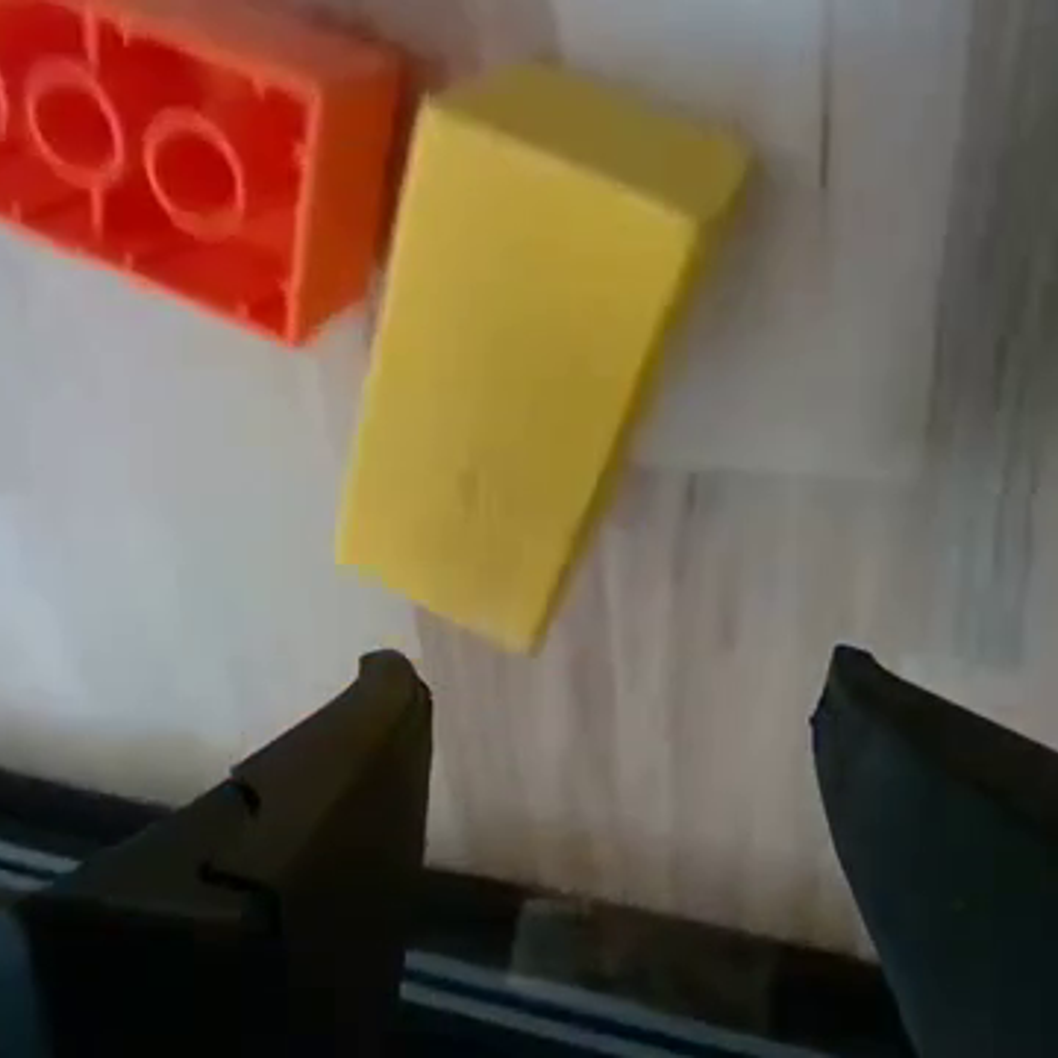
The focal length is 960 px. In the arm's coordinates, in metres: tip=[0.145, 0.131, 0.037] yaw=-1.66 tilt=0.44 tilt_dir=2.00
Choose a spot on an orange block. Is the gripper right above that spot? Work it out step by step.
Orange block: at (113, 148)
Going straight down, the gripper lands at: (701, 540)
Gap right in the picture ≈ -0.069 m
Gap up in the picture ≈ 0.054 m
Picture right, in the arm's axes = (cos(yaw), sin(yaw)) = (cos(-1.66), sin(-1.66)) = (-0.089, -0.996)
Picture up, in the arm's axes = (-sin(yaw), cos(yaw)) = (0.996, -0.089)
Move = gap right · picture right + gap up · picture up = -0.069 · (-0.089, -0.996) + 0.054 · (0.996, -0.089) = (0.060, 0.064) m
Goal = tip + move = (0.145, 0.131) + (0.060, 0.064) = (0.205, 0.195) m
Length of the move = √(0.060² + 0.064²) = 0.088 m
Lined up (within 0.02 m)? 0.088 ≥ 0.02, so no
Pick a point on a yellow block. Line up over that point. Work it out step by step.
Yellow block: at (524, 351)
Going straight down, the gripper lands at: (701, 540)
Gap right in the picture ≈ -0.015 m
Gap up in the picture ≈ 0.038 m
Picture right, in the arm's axes = (cos(yaw), sin(yaw)) = (cos(-1.66), sin(-1.66)) = (-0.089, -0.996)
Picture up, in the arm's axes = (-sin(yaw), cos(yaw)) = (0.996, -0.089)
Move = gap right · picture right + gap up · picture up = -0.015 · (-0.089, -0.996) + 0.038 · (0.996, -0.089) = (0.039, 0.012) m
Goal = tip + move = (0.145, 0.131) + (0.039, 0.012) = (0.184, 0.143) m
Length of the move = √(0.039² + 0.012²) = 0.041 m
Lined up before the move (within 0.02 m)? 0.041 ≥ 0.02, so no
